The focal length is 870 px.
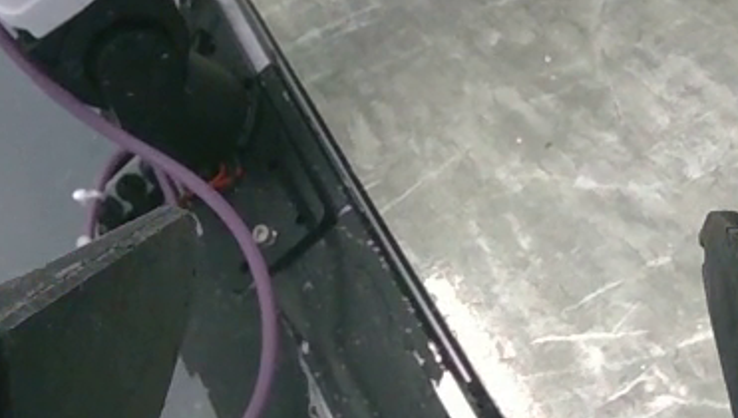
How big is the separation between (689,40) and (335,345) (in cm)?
22.8

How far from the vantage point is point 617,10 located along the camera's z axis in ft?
1.347

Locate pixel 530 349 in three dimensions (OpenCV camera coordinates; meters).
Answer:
(0.073, 0.062, 0.390)

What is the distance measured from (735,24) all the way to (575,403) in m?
0.186

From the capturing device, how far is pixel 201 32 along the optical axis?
1.776 ft

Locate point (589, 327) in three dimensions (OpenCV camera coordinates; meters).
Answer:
(0.098, 0.052, 0.378)

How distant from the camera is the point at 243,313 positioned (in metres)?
0.476

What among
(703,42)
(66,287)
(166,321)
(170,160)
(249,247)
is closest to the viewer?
(66,287)

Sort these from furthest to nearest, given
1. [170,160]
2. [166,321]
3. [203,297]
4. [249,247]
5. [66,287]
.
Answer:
[203,297] → [170,160] → [249,247] → [166,321] → [66,287]

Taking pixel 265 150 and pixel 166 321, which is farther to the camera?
pixel 265 150

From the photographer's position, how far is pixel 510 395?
1.278ft

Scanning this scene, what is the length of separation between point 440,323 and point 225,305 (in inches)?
5.00

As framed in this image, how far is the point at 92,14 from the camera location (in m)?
0.391

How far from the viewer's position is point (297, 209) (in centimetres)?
47.4

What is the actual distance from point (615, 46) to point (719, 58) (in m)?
0.051

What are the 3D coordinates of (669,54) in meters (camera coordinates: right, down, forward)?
(0.142, -0.072, 0.390)

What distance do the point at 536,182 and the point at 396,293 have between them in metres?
0.088

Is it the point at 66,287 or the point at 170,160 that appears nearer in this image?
the point at 66,287

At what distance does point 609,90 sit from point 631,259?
0.084 m

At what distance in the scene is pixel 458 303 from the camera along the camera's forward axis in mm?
416

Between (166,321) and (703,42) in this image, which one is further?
(703,42)

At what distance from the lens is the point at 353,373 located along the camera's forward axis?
43.6 cm

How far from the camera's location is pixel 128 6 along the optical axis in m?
0.399
